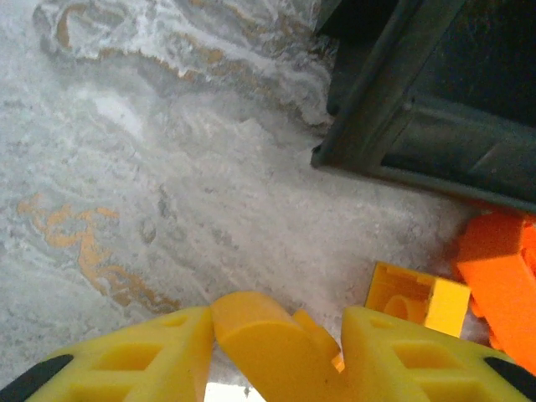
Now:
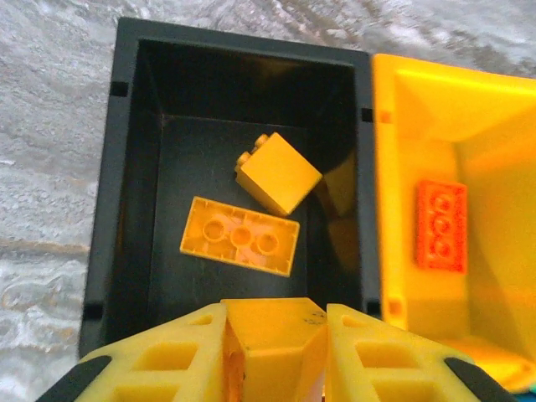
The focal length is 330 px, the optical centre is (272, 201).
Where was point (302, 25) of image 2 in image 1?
out of view
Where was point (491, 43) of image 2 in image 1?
out of view
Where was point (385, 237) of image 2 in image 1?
out of view
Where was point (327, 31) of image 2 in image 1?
out of view
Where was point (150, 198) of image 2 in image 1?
out of view
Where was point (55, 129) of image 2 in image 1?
out of view
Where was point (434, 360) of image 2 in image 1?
on the gripper
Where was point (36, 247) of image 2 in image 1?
out of view
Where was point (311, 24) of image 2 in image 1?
out of view
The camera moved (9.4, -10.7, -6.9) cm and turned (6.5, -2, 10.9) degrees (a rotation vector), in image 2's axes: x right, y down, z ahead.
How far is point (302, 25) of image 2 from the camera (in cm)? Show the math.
In image 1: out of view, so can't triangulate
Depth ≈ 25.0 cm
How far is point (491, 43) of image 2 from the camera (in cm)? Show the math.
In image 1: out of view, so can't triangulate
Depth ≈ 28.4 cm
